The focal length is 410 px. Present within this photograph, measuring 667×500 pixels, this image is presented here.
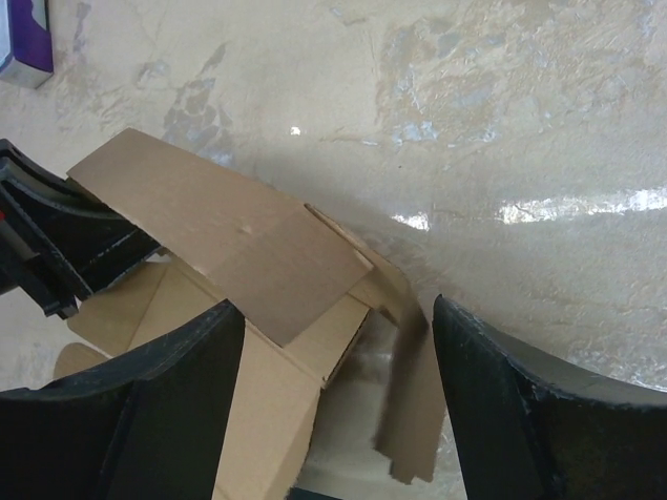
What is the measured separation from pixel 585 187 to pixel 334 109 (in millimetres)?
160

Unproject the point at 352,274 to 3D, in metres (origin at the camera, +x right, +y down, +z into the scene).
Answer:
(0.007, 0.009, 0.149)

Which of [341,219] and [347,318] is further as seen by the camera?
[341,219]

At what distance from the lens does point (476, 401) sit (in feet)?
0.331

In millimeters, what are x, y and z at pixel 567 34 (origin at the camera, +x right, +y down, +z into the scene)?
(119, -110, 207)

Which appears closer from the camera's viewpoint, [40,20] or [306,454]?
[306,454]

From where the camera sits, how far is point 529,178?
0.212 m

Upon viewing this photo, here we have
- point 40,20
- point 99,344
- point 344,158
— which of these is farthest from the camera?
point 40,20

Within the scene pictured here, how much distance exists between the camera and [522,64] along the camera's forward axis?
0.218 metres

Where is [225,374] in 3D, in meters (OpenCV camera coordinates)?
(-0.032, 0.037, 0.123)

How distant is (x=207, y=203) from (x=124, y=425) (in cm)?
12.4

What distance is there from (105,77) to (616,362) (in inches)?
19.71

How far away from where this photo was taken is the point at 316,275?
14.8 cm

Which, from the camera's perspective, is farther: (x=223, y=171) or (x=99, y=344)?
(x=99, y=344)

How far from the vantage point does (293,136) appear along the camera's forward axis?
11.67 inches

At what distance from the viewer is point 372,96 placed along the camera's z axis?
265 mm

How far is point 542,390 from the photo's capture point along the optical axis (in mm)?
68

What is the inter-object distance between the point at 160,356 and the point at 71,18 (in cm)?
55.0

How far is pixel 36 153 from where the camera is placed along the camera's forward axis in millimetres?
506

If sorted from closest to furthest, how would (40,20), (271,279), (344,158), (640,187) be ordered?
(271,279) → (640,187) → (344,158) → (40,20)

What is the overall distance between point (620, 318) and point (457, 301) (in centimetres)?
7.7

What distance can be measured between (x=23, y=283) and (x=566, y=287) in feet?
0.983

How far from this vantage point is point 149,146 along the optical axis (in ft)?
0.780
